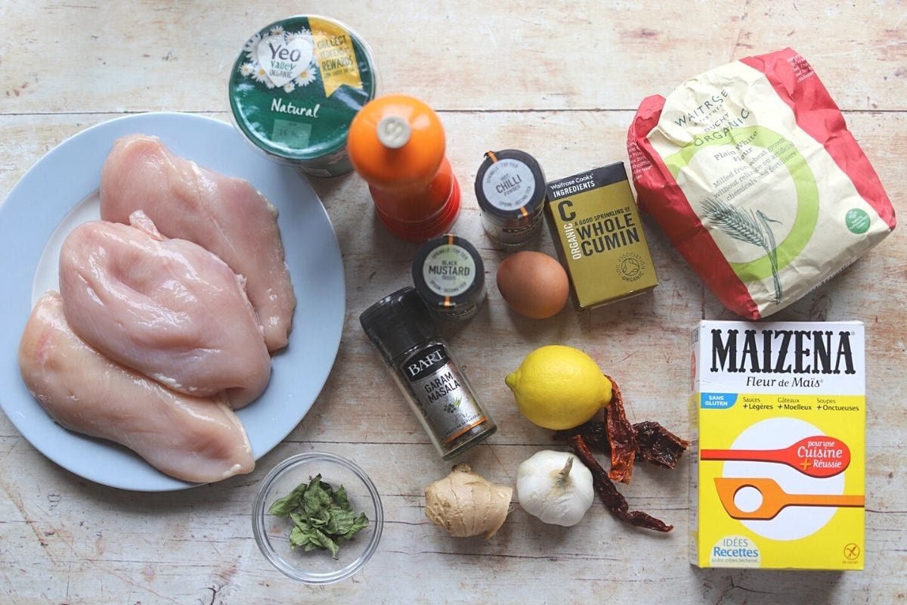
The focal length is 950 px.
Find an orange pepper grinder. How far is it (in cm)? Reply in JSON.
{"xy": [404, 167], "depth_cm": 56.1}
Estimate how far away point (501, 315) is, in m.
0.71
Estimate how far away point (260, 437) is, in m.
0.68
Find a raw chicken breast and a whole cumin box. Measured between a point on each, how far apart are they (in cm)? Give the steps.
Raw chicken breast: at (128, 404), depth ~ 66.7 cm
Whole cumin box: at (599, 237), depth ~ 67.9 cm
Difference across the image ~ 35.3 cm
Depth difference = 67.9 - 66.7 = 1.2 cm
Straight-line distance = sqrt(difference across the image**2 + depth difference**2) = sqrt(35.3**2 + 1.2**2) = 35.3 cm
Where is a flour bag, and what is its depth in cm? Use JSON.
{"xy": [757, 181], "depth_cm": 64.5}
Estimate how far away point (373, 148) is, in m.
0.56
